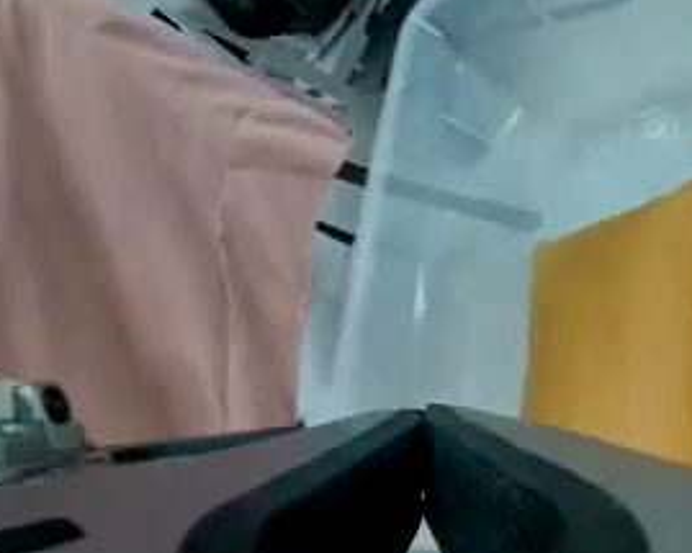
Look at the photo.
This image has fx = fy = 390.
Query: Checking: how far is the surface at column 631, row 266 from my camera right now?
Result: The camera is 232 mm from the surface at column 631, row 266.
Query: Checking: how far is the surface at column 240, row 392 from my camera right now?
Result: The camera is 394 mm from the surface at column 240, row 392.
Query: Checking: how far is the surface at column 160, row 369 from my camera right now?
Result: The camera is 357 mm from the surface at column 160, row 369.
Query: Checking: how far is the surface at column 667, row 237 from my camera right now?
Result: The camera is 219 mm from the surface at column 667, row 237.
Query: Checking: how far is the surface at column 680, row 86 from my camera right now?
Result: The camera is 330 mm from the surface at column 680, row 86.
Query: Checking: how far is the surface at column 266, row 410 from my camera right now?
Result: The camera is 415 mm from the surface at column 266, row 410.
